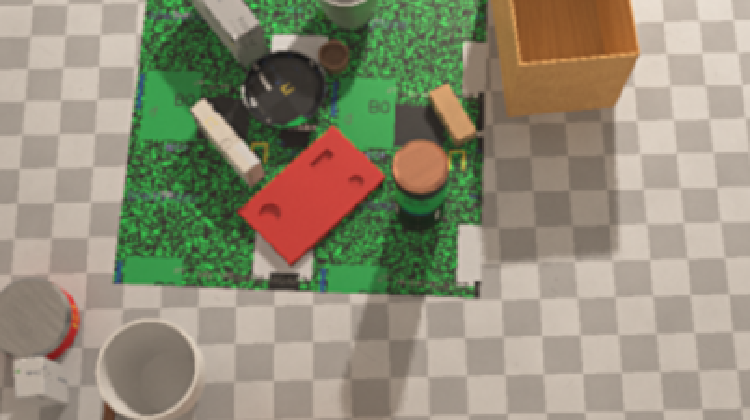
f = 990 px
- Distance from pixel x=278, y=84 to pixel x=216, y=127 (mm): 95
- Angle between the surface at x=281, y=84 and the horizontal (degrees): 0
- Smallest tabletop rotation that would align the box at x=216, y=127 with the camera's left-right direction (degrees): 50
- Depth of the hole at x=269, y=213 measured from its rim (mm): 7
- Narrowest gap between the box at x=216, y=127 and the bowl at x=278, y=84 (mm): 29
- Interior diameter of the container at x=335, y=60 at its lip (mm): 29
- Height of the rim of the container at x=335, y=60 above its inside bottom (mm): 14
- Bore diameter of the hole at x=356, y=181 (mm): 16
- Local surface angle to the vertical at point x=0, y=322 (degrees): 90
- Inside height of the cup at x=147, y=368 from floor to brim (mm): 87
